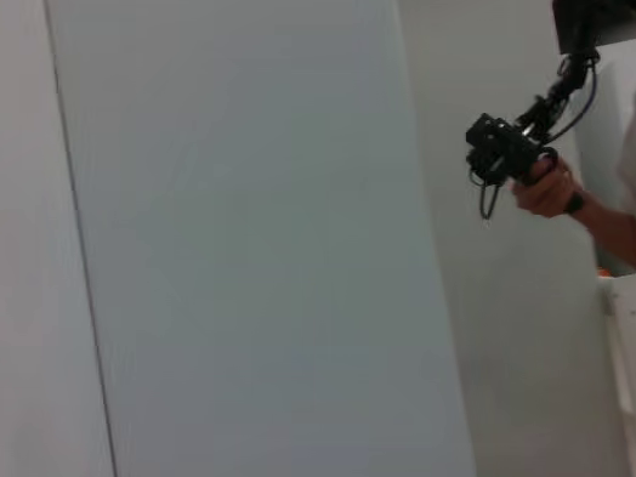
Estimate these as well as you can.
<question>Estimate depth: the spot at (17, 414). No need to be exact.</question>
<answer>about 66 cm</answer>
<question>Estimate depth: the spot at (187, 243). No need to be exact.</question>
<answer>about 82 cm</answer>
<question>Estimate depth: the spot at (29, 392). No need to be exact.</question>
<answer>about 68 cm</answer>
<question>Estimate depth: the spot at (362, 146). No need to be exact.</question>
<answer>about 81 cm</answer>
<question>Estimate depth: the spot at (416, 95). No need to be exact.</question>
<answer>about 185 cm</answer>
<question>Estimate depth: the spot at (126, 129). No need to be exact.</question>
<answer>about 83 cm</answer>
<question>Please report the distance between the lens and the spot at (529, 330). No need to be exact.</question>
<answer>about 181 cm</answer>
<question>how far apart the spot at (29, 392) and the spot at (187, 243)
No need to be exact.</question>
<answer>about 23 cm</answer>
